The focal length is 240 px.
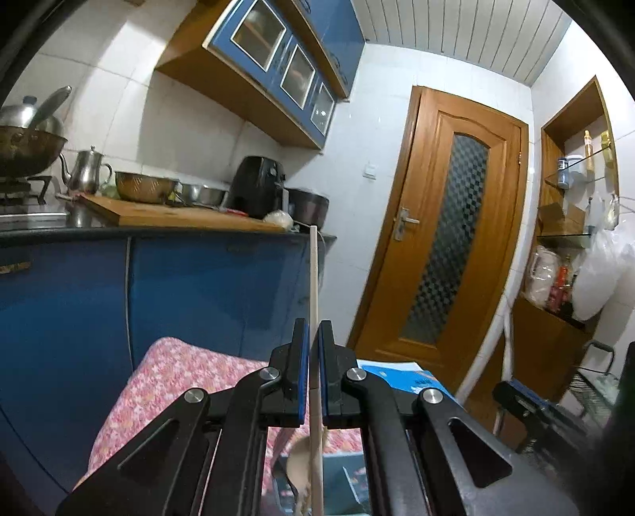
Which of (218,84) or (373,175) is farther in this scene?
(373,175)

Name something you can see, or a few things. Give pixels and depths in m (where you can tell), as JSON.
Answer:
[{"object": "counter", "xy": [159, 230], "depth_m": 0.393}, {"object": "small wooden spoon bowl", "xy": [299, 464]}, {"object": "pale wooden stick", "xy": [314, 286]}]

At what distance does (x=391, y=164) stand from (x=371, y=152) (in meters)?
0.148

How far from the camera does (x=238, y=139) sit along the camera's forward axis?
3.769 feet

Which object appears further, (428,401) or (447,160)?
(447,160)

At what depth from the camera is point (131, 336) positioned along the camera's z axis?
38.9 centimetres

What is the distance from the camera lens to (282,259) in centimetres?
96.8

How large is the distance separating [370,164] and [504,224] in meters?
0.916

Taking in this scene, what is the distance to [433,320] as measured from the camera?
131.3cm

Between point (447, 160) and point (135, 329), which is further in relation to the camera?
point (447, 160)

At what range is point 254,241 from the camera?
2.465 feet

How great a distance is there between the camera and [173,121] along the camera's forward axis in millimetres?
747

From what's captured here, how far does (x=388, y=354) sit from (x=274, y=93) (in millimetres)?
1510

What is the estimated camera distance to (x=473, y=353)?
125.3cm

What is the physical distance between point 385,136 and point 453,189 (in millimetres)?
539

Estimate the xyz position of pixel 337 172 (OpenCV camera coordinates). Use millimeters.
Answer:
(132, -586, 1473)

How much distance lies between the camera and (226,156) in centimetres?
112.7

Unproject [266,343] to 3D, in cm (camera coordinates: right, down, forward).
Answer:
(-22.9, 35.8, 106.9)
